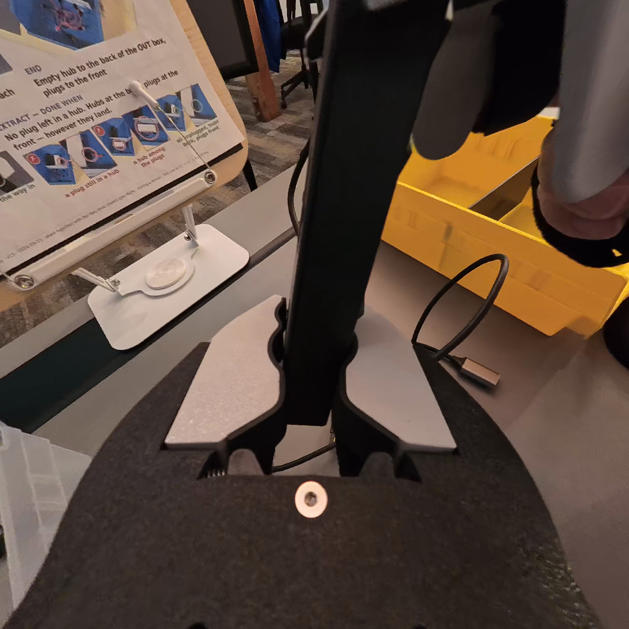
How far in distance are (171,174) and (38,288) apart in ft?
0.54

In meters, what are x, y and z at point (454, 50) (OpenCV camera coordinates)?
(0.049, -0.092, 0.092)

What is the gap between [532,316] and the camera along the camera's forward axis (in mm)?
270

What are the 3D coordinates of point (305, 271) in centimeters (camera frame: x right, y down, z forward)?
(-0.3, -1.2, 7.4)

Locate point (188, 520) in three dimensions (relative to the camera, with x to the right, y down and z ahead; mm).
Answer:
(-22, 36, 46)

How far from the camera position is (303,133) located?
2.35 meters

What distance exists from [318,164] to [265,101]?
3178mm

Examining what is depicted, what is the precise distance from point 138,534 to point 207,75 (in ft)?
1.23

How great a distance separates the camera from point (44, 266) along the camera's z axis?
0.744 ft

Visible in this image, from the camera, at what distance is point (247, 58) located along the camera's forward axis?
682 millimetres

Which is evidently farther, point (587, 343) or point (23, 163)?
point (587, 343)

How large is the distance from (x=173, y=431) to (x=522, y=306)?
325mm

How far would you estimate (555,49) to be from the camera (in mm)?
92

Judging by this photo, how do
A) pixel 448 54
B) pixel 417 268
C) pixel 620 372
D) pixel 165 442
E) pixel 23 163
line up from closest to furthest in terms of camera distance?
1. pixel 165 442
2. pixel 448 54
3. pixel 23 163
4. pixel 620 372
5. pixel 417 268

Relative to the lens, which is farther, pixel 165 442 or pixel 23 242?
pixel 23 242

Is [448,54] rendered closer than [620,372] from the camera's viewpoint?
Yes

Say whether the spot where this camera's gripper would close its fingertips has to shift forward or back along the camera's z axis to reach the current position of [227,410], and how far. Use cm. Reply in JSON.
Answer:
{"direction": "back", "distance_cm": 7.4}

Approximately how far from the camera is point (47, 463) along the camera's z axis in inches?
8.35

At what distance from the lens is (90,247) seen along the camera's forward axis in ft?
0.79

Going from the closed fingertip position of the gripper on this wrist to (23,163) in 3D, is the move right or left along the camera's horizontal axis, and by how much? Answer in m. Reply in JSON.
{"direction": "left", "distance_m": 0.237}

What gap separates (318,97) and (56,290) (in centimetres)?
223.9

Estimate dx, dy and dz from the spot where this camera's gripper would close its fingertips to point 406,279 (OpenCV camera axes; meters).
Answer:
(0.120, -0.037, 0.199)

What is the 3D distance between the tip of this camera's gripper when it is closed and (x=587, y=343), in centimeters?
29.9

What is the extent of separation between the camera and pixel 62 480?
214 millimetres

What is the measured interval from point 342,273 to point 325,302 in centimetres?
1.1

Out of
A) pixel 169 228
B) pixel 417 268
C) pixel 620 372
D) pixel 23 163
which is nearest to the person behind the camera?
pixel 23 163

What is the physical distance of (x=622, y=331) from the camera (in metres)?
0.25
